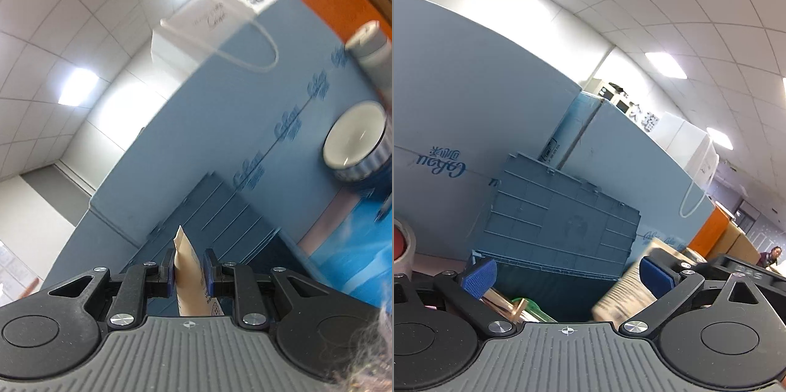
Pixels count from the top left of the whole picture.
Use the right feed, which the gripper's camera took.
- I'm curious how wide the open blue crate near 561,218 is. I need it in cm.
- I'd put it at 10.3 cm.
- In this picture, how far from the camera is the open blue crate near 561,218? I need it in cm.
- Somewhere near 24.2 cm.
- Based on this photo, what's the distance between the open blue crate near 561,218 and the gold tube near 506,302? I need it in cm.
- Straight line: 10.2 cm.
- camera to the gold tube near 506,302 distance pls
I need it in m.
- 0.198 m or so.
